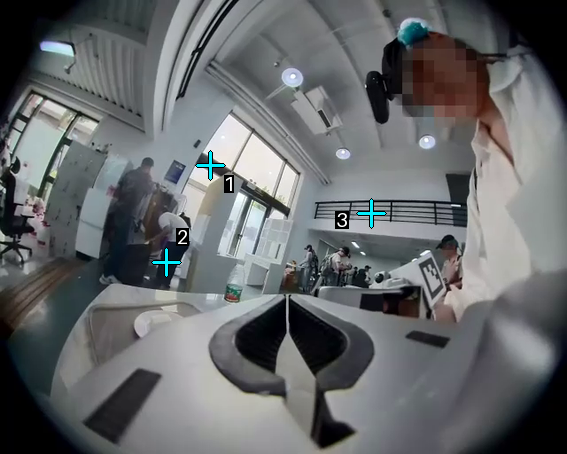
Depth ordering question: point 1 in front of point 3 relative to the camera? yes
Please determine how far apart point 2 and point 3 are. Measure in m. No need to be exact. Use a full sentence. Point 2 and point 3 sit about 5.5 m from each other.
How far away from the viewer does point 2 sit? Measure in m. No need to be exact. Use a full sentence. The distance from the camera to point 2 is 1.4 m.
